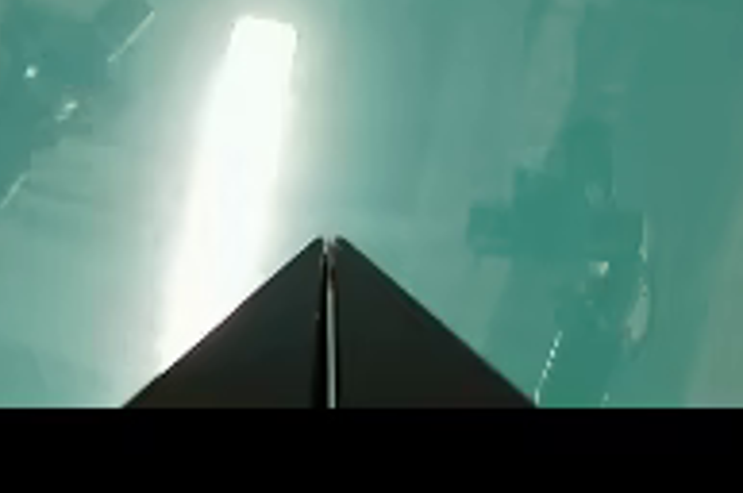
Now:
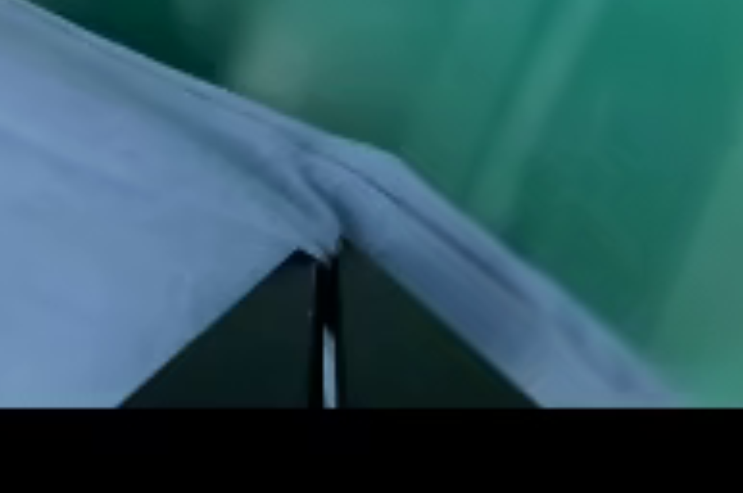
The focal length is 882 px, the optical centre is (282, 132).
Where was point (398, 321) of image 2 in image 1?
on the gripper
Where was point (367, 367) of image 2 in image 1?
on the gripper
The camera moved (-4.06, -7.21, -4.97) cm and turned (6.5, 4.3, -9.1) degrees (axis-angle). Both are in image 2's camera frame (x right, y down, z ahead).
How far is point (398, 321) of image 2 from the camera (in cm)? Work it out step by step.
In image 1: it moves with the camera, so can't triangulate
Depth ~ 12.8 cm
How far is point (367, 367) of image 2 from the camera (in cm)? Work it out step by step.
In image 1: it moves with the camera, so can't triangulate
Depth ~ 11.5 cm
